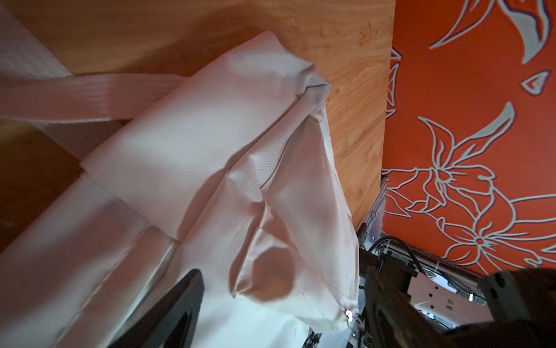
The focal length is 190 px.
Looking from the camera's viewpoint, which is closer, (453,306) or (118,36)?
(118,36)

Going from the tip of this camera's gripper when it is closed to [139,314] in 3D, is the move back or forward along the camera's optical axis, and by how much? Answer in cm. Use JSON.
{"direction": "forward", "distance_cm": 2.5}

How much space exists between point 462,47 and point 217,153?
1.942 ft

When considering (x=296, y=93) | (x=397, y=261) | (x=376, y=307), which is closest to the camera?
(x=376, y=307)

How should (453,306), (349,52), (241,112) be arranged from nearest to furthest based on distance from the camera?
1. (241,112)
2. (349,52)
3. (453,306)

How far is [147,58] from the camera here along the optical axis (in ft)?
0.384

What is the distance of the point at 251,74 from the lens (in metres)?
0.156

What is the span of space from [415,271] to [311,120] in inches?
16.62

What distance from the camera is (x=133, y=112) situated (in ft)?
0.382

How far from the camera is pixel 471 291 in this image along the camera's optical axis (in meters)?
0.623

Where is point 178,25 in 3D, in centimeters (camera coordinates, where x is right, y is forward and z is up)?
(-6.6, 12.6, 8.6)

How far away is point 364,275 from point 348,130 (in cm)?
33.8

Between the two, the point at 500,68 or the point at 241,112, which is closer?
the point at 241,112

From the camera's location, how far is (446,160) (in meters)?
0.552

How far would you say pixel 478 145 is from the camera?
1.618 feet

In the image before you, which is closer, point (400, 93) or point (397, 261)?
point (397, 261)

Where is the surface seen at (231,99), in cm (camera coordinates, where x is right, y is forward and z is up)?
(-3.6, 14.4, 4.8)

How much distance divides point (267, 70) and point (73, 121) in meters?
0.129

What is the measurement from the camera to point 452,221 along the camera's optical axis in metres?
0.617

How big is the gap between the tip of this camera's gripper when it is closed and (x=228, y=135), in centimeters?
9.9

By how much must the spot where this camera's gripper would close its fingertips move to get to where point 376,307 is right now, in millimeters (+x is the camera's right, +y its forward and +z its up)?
(38, -17, -2)

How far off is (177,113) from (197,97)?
0.016 meters

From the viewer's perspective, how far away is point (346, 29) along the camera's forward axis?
0.284m

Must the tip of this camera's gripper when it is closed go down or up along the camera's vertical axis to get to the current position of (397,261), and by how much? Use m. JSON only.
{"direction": "down", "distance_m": 0.156}

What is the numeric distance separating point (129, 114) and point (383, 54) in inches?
18.76

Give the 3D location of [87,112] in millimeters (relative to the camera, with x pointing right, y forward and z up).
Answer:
(-102, 102, 27)

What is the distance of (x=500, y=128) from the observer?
0.453m
